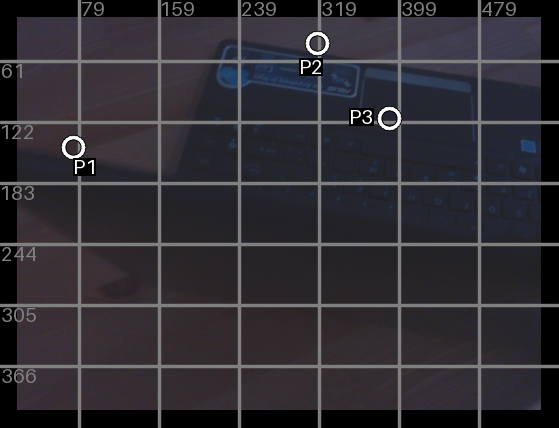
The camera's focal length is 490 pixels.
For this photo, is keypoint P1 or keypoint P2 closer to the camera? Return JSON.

{"result": "keypoint P1"}

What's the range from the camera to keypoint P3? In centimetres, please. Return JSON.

{"result_cm": 36.5}

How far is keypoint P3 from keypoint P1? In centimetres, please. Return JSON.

{"result_cm": 23.2}

